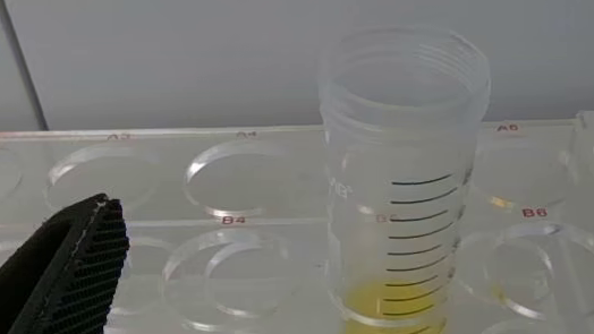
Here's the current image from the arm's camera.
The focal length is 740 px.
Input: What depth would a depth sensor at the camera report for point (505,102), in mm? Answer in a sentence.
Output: I'd estimate 336 mm.
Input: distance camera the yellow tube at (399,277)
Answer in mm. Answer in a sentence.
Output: The yellow tube at (399,277) sits about 146 mm away.
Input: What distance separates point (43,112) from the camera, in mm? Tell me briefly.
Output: Maybe 346 mm.
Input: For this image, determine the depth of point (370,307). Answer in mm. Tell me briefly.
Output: About 153 mm from the camera.
